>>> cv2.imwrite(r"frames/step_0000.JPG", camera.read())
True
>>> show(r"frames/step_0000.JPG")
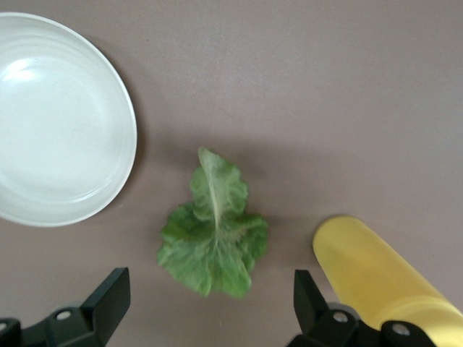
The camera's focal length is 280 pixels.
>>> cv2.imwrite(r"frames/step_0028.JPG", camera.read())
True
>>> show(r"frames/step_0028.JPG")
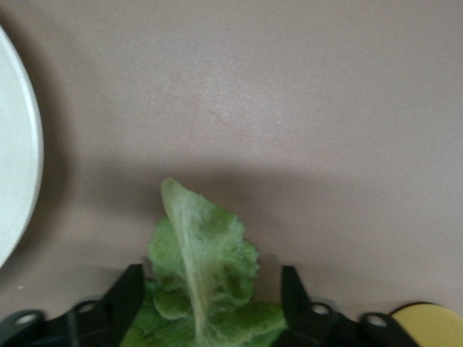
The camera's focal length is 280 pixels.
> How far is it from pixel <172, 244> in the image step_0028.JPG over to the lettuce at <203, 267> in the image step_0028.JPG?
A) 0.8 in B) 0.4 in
A
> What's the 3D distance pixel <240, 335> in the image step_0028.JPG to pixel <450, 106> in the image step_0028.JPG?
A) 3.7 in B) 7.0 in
B
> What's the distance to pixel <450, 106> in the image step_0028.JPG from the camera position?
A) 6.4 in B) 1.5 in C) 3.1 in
A
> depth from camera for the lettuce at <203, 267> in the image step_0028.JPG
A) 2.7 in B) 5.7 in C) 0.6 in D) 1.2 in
B
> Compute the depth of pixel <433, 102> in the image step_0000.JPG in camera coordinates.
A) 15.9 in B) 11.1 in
B
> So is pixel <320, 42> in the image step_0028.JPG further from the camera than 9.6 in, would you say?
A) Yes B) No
B
